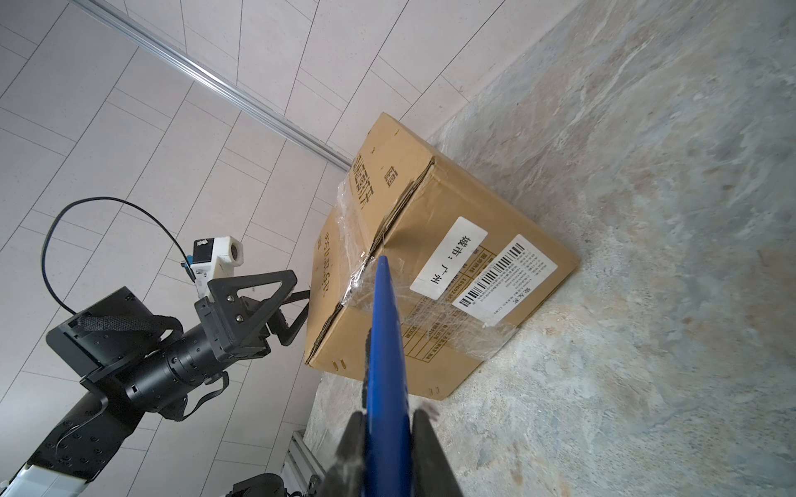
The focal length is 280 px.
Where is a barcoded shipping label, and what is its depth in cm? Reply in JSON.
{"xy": [520, 266], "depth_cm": 23.9}
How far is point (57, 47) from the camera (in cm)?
62.6
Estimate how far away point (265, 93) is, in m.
0.758
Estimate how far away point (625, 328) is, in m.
0.215
